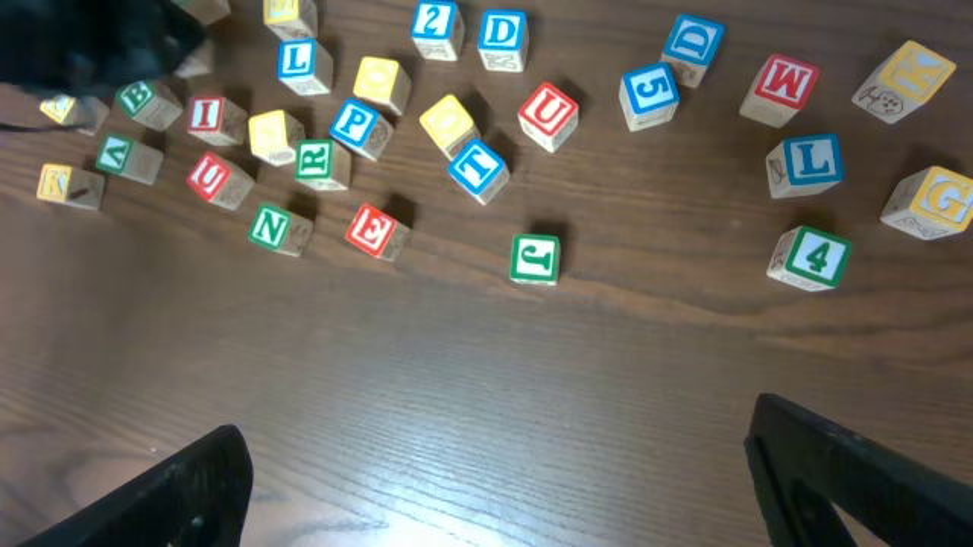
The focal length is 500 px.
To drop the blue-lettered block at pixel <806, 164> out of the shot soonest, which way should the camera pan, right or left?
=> left
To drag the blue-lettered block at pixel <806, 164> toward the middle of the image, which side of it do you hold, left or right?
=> left
